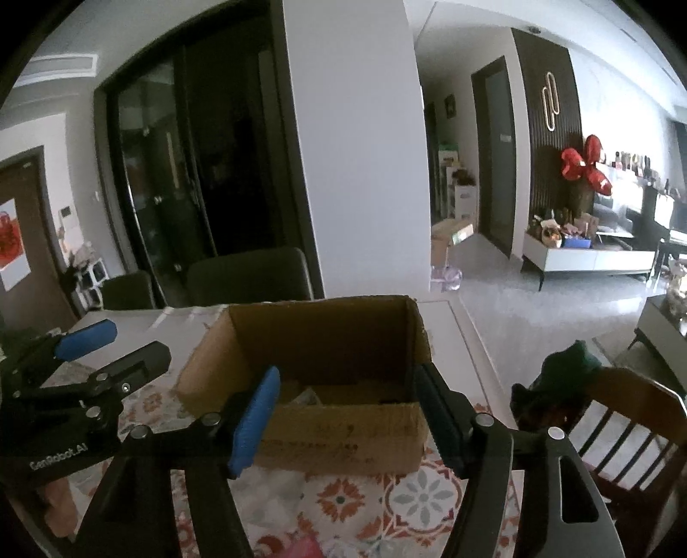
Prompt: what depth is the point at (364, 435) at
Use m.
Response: 0.191 metres

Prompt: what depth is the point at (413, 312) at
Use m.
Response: 0.274 metres

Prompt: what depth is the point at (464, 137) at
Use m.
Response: 2.883 metres

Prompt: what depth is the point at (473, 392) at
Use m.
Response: 0.333 metres

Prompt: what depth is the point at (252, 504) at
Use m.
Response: 0.222 metres

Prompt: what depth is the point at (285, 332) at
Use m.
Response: 0.324 metres

